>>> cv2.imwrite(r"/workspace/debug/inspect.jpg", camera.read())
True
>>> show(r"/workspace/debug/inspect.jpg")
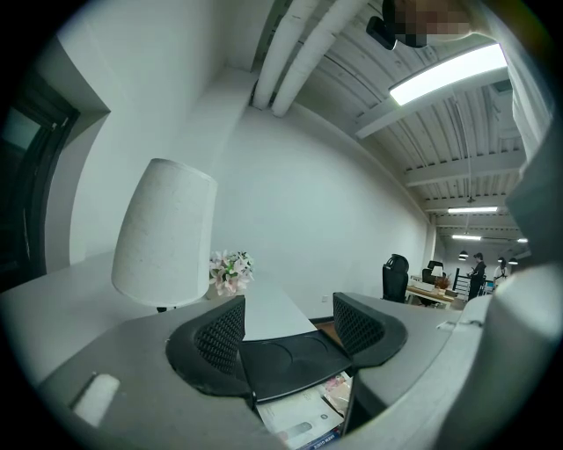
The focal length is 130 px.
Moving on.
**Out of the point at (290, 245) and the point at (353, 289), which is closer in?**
The point at (290, 245).

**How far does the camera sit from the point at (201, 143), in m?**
About 0.80m.

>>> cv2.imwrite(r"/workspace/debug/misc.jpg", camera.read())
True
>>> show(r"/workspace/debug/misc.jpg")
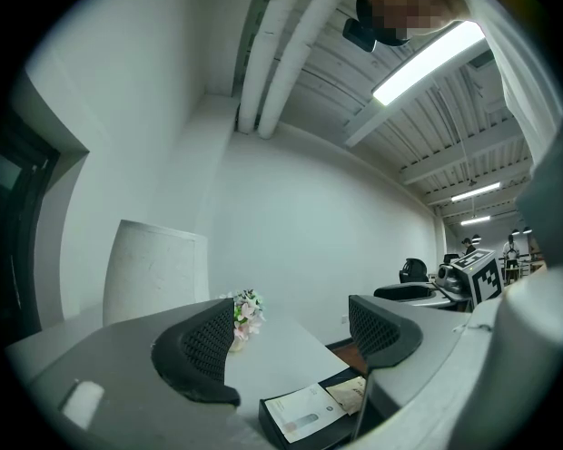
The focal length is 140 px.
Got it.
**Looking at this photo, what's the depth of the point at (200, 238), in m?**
About 0.14m.

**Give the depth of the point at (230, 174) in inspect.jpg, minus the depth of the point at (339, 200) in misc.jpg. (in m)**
-0.40m.

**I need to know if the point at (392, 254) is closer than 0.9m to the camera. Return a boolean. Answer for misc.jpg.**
False

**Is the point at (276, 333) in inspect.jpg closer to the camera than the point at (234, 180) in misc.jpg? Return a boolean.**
True

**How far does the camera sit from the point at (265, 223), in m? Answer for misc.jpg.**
About 1.19m.

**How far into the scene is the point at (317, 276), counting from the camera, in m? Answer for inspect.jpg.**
About 1.42m.

